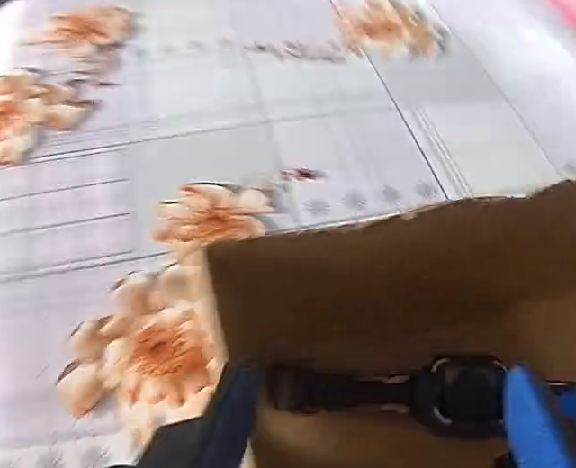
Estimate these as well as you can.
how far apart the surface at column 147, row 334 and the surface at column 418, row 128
~24 cm

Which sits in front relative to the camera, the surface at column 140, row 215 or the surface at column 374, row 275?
The surface at column 374, row 275

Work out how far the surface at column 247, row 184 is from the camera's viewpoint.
~35 cm

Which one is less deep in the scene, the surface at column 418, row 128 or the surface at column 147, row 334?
The surface at column 147, row 334

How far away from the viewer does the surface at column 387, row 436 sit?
~24 cm

